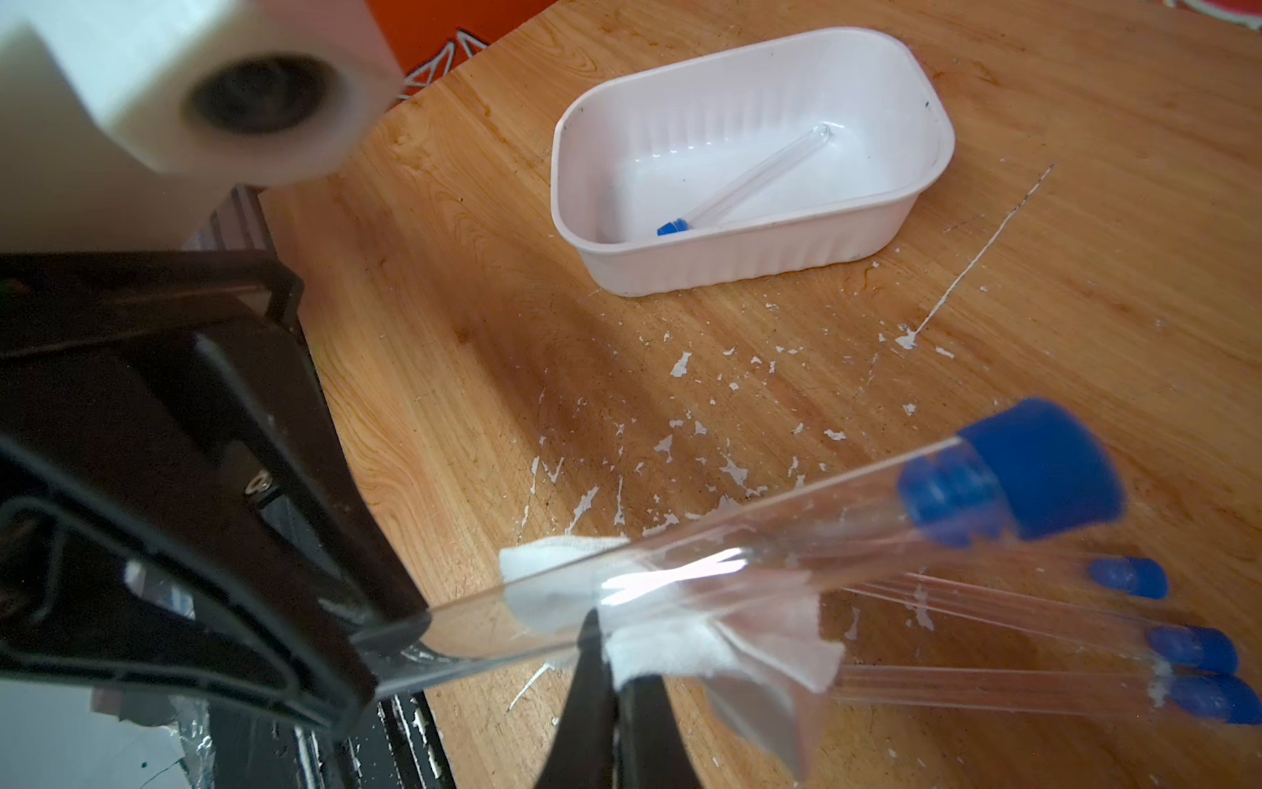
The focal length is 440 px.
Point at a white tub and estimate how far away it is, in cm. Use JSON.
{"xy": [663, 133], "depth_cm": 37.7}
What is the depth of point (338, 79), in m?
0.070
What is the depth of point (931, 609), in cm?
21.6
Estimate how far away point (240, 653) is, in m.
0.090
